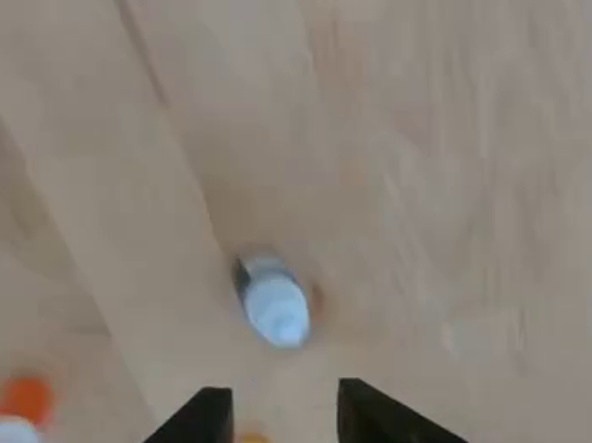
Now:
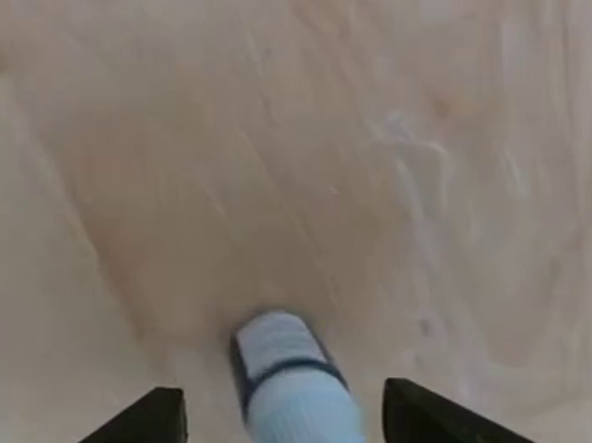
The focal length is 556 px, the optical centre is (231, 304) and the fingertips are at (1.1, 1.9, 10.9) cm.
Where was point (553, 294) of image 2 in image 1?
[471, 239]
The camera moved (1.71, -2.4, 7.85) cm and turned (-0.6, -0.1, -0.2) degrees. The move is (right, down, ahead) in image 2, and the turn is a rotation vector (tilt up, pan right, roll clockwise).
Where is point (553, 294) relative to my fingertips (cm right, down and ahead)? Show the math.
Same point in image 1: (471, 239)
Lens distortion: small
Corrected for the turn = (471, 239) rotated by (0.6, 0.1, 0.2) degrees = (473, 234)
Shift in x = 473 - 553 = -80 px
Pixels from centre = 473 - 231 = 242 px
Depth = (focal length · move right - pixels from centre · move ahead) / shift = (556 · 1.71 - 242 · 7.85) / (-80) = (950.76 - 1899.7) / (-80) = -948.94 / (-80) = 11.9 cm
Right of the camera = (x - centre x) · depth / focal length = (553 - 231) · 11.9 / 556 = 6.9 cm
Down from the camera = (y - centre y) · depth / focal length = (294 - 304) · 11.9 / 556 = -0.2 cm
Offset = (right, down, depth) - fingertips = (6.9, -0.2, 11.9) - (1.1, 1.9, 10.9) = (5.8, -2.1, 1.0) cm
Between the fingers? no
